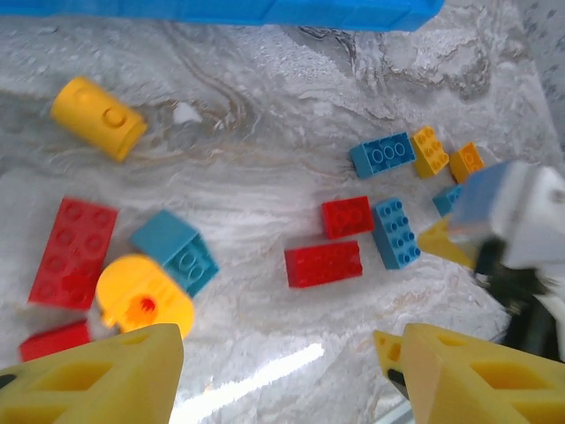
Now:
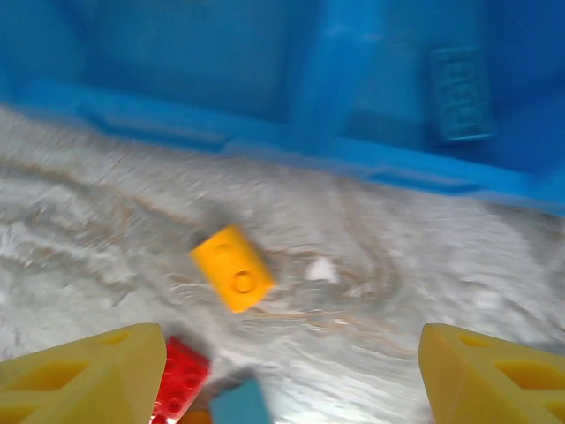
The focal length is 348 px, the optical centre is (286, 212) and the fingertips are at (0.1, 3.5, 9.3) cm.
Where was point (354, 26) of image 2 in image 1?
out of view
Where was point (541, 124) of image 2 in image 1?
out of view
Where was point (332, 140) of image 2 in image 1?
out of view
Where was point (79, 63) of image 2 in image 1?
out of view
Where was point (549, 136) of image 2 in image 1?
out of view
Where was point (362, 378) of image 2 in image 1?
[253, 190]
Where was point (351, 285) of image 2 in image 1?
[214, 120]
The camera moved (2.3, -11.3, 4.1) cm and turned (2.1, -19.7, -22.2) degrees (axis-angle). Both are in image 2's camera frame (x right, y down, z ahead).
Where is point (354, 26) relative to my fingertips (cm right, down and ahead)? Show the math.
Same point in image 1: out of view, so can't triangulate
Depth by eye ≈ 13.2 cm
Right of the camera = (x - centre x) * depth / focal length = (354 - 286) * 13.2 / 348 = 2.6 cm
Down from the camera = (y - centre y) * depth / focal length = (26 - 212) * 13.2 / 348 = -7.1 cm
Offset = (right, down, depth) - fingertips = (2.6, -7.1, 13.2) - (0.1, 3.5, 9.3) = (2.5, -10.6, 3.9) cm
If I closed now, would that point be between the fingertips? no
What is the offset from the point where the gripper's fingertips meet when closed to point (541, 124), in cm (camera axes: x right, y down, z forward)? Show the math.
Same point in image 1: out of view, so can't triangulate
Depth by eye ≈ 20.5 cm
Right of the camera ≈ 15.3 cm
Down from the camera ≈ -5.3 cm
Offset = (right, down, depth) - fingertips = (15.3, -5.3, 20.5) - (0.1, 3.5, 9.3) = (15.2, -8.8, 11.2) cm
If I closed now, would that point be between the fingertips? no
